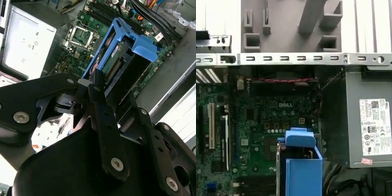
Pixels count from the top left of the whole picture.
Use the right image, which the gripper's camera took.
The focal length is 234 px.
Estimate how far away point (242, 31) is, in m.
0.468
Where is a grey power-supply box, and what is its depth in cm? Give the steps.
Location: (376, 125)
Edges: (362, 71), (365, 166)
Apparent size = √((365 − 362)² + (166 − 71)²) = 95 px
True size ≈ 13.0 cm
Distance from the camera = focal length × true size ÷ apparent size = 234 × 13.0 ÷ 95 = 32.0 cm
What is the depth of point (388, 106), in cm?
32.4
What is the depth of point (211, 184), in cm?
42.8
